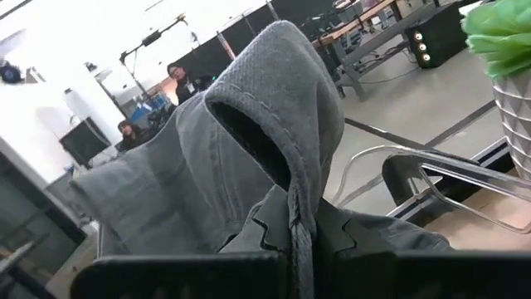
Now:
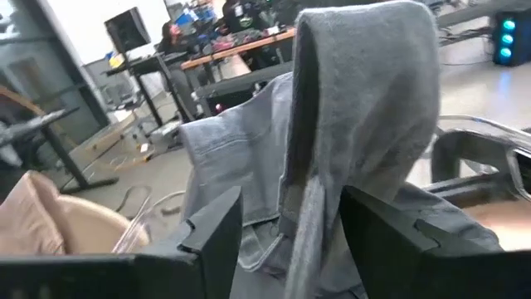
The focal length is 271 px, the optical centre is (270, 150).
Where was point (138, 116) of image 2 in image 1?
hidden
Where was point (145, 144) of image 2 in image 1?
hidden
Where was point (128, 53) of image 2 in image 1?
[90, 161]
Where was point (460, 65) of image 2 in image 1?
[396, 78]
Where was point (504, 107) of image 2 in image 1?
[446, 101]
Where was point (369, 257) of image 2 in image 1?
on the gripper
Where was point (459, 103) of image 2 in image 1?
[409, 108]
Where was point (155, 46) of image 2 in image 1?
[116, 146]
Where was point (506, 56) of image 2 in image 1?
[427, 60]
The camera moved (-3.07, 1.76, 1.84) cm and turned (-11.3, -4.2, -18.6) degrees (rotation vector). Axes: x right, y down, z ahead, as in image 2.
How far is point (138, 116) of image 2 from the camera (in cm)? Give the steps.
Match in image 1: hidden, so can't triangulate
Estimated depth ~ 421.2 cm
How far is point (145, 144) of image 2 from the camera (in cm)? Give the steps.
Match in image 1: hidden, so can't triangulate
Estimated depth ~ 352.2 cm
